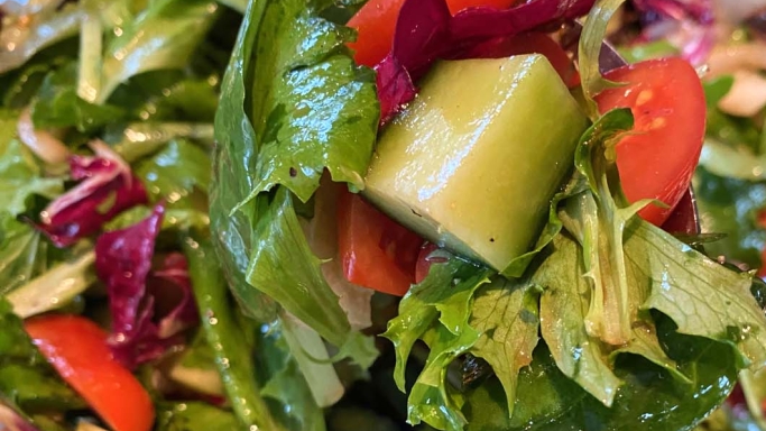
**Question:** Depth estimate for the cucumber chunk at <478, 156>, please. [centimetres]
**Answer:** 11.3 centimetres.

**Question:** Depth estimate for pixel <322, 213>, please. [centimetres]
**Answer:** 12.5 centimetres.

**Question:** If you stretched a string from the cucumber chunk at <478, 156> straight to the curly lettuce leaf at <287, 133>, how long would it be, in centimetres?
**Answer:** 2.0 centimetres.

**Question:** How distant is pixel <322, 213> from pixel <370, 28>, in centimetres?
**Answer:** 2.1 centimetres.

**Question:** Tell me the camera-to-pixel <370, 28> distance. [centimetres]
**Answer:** 12.5 centimetres.

